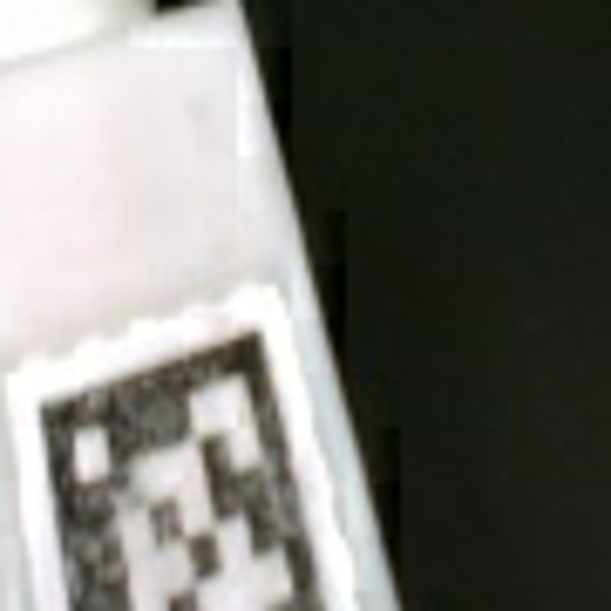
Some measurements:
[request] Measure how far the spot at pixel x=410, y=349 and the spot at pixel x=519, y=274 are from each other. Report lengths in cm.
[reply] 1.7 cm
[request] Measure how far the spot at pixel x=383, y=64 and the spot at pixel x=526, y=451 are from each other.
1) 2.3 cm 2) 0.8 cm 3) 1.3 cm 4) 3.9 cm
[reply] 4)
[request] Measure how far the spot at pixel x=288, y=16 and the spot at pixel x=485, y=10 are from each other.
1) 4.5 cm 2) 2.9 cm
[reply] 2)
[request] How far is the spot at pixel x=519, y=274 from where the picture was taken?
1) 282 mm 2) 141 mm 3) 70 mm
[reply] 2)
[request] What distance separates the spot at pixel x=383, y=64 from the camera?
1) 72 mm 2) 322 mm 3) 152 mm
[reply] 3)
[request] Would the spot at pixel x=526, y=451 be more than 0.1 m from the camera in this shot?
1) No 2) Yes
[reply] 2)
